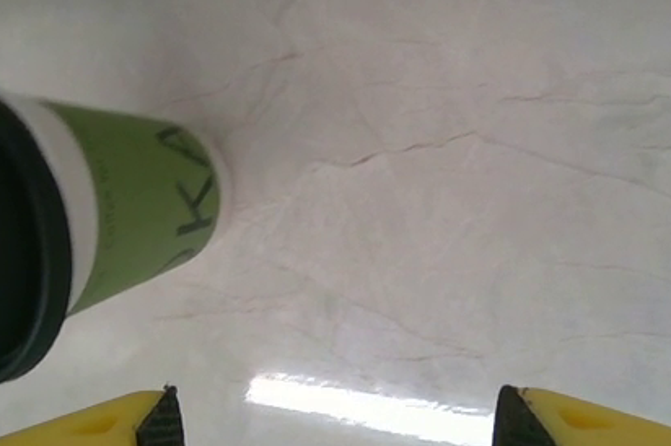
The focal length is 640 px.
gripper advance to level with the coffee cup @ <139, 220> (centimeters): 12.4
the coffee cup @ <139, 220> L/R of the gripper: left
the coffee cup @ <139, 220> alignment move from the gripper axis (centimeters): left 6.6; down 3.7
